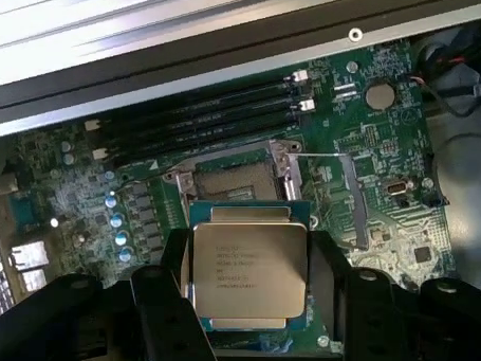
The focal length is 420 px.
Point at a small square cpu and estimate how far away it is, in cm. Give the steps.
Pixel: (248, 246)
Edge pixels: (249, 201), (249, 329)
Apparent size = 329 - 201 = 128 px
Physical size ≈ 4.2 cm
Distance = focal length * physical size / apparent size = 420 * 4.2 / 128 = 13.8 cm
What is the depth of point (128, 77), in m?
0.150
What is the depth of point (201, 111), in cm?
29.8
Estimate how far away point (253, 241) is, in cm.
13.8
